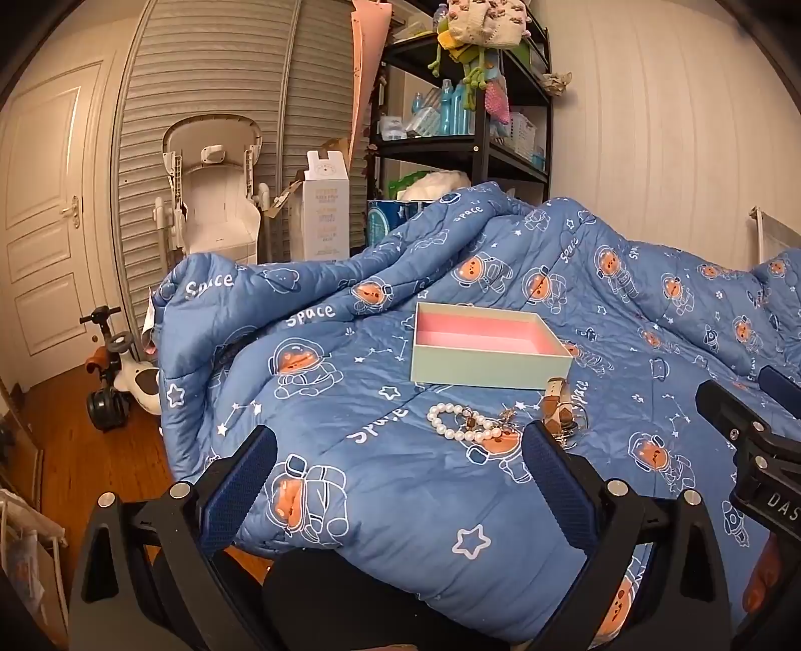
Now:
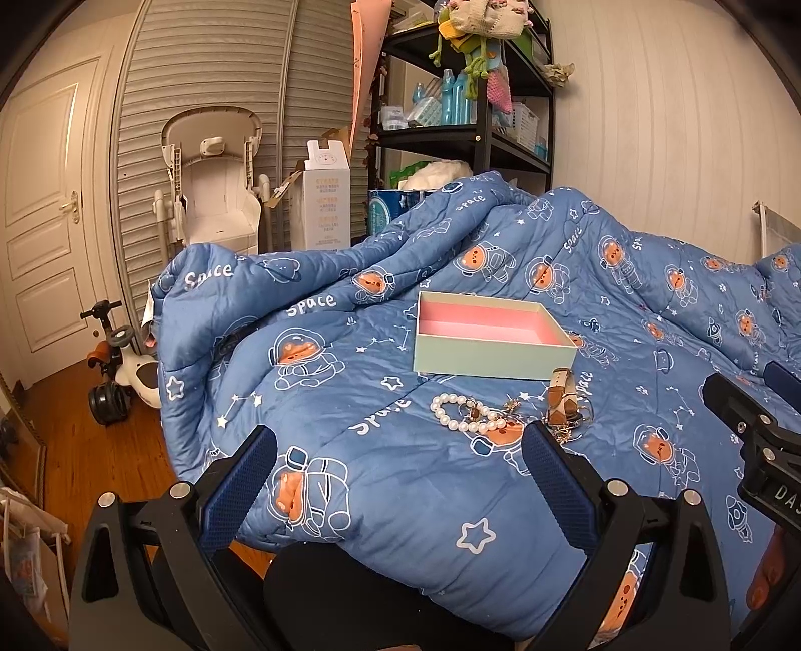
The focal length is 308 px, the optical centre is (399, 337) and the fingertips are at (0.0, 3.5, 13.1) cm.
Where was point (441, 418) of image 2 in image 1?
[437, 427]
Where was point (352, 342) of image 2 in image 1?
[350, 352]
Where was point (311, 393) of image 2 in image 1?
[310, 403]
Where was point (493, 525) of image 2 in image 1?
[488, 531]
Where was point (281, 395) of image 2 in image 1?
[280, 404]
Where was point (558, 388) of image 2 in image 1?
[553, 397]
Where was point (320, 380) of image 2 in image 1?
[319, 390]
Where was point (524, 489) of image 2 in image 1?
[519, 496]
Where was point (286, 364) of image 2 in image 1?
[285, 373]
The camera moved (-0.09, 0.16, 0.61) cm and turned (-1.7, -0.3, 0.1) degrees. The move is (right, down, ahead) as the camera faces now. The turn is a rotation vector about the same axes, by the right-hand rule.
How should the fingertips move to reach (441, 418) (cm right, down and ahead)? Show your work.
Match in image 1: (437, 427)
Lens distortion: small
Corrected for the turn = (437, 427) rotated by (1.7, 0.3, -0.1) degrees = (438, 417)
Parallax in x = 438 - 441 = -3 px, too small to triangulate
Depth ~ 27.7 cm
Right of the camera ~ 3.8 cm
Down from the camera ~ 7.5 cm
From the fingertips = (right, down, depth) - fingertips = (3.8, 7.5, 27.7) - (0.0, 3.5, 13.1) = (3.8, 4.0, 14.6) cm
Between the fingers? no
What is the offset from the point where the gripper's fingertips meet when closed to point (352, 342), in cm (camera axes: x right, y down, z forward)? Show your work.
Match in image 1: (350, 352)
Lens distortion: small
Corrected for the turn = (350, 352) rotated by (1.7, 0.3, -0.1) degrees = (352, 343)
Parallax in y = 343 - 342 = 1 px, too small to triangulate
Depth ~ 38.8 cm
Right of the camera ~ -6.1 cm
Down from the camera ~ 0.7 cm
From the fingertips = (right, down, depth) - fingertips = (-6.1, 0.7, 38.8) - (0.0, 3.5, 13.1) = (-6.1, -2.8, 25.7) cm
Between the fingers? no
